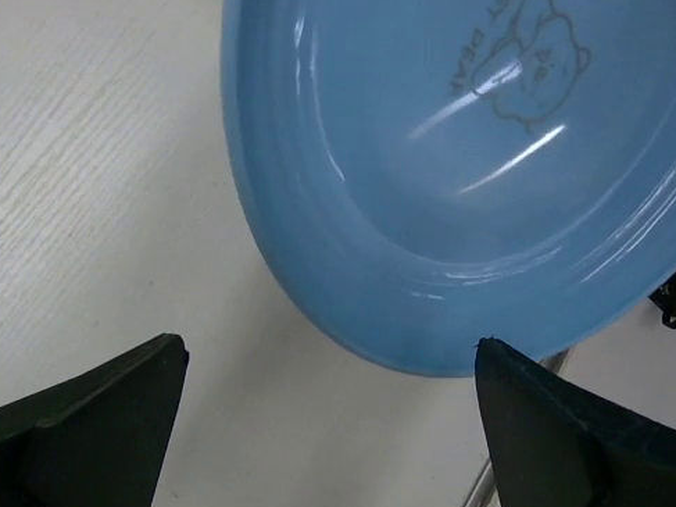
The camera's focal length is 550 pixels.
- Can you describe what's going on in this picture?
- A shiny blue dish with a cartoon animal face printed on it sits on a pale surface with a faint wood-like grain. Two dark gripper jaws reach in from the bottom corners, spread apart. A strip of metal and a small black object show near the right side.
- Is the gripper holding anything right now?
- No, the gripper's jaws are open and nothing is held between them.
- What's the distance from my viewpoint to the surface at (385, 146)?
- Depth: 15.7 cm.
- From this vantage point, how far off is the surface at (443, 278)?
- Around 18.3 cm.
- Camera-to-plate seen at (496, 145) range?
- 17.5 cm from the camera.
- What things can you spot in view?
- I can see a blue dish with a cartoon drawing, a pale tabletop, two dark gripper jaws, a metallic strip and a small black object at the right edge.
